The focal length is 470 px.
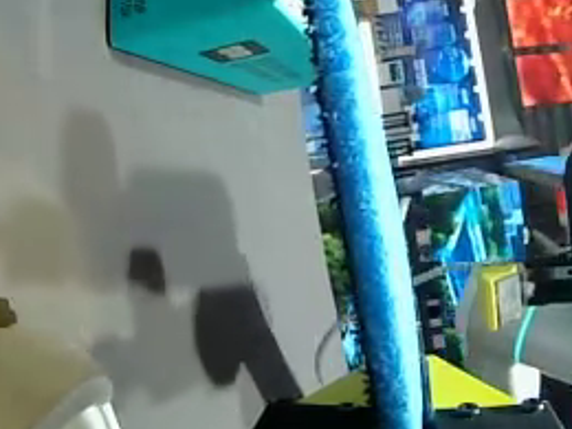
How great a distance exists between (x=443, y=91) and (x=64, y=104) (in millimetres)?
6240

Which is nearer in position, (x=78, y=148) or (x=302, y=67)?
(x=78, y=148)

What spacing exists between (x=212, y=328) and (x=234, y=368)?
5.9 cm

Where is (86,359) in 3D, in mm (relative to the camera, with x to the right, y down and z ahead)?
(-138, 93, 280)

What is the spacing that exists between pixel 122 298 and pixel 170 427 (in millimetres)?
111

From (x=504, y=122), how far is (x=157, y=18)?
247.73 inches

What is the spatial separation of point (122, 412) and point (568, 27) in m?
6.82

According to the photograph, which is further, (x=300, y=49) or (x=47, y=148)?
(x=300, y=49)

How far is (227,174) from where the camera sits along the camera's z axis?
552 millimetres

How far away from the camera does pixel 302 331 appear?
2.382 feet

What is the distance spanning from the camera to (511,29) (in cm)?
543.3

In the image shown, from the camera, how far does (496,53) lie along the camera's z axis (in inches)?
219.62

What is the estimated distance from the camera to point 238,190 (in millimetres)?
579

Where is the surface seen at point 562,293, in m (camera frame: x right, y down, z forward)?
(0.155, 0.048, 0.231)

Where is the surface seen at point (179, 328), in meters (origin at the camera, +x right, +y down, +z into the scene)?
(-0.099, 0.099, 0.399)

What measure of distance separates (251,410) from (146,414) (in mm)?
197

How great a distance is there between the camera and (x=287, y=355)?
0.64m

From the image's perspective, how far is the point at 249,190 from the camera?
0.61m

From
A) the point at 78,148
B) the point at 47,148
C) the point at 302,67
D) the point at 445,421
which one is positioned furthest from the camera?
the point at 302,67

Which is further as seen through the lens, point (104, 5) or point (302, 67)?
point (302, 67)

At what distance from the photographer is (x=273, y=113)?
0.75 metres

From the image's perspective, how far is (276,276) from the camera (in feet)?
2.18

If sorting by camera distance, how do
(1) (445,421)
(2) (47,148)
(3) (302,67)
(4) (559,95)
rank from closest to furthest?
(1) (445,421), (2) (47,148), (3) (302,67), (4) (559,95)
